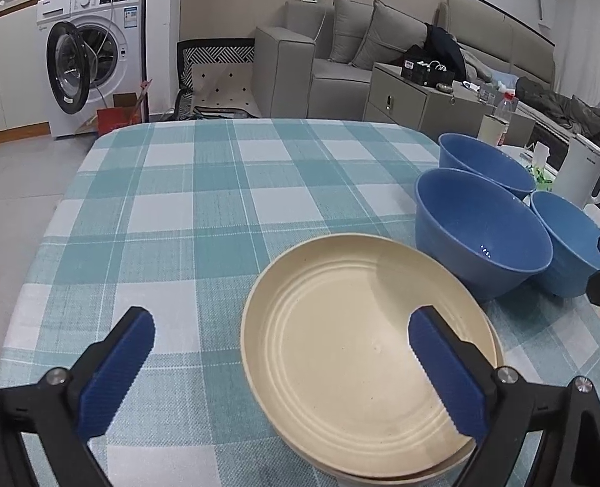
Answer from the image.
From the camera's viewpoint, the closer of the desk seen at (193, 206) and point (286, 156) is the desk seen at (193, 206).
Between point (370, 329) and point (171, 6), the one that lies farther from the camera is point (171, 6).
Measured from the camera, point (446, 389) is 8.4 centimeters away.
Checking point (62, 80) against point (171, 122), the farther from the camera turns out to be point (62, 80).
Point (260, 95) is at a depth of 171.7 centimeters.
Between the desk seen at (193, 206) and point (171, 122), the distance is 28.7 centimeters.
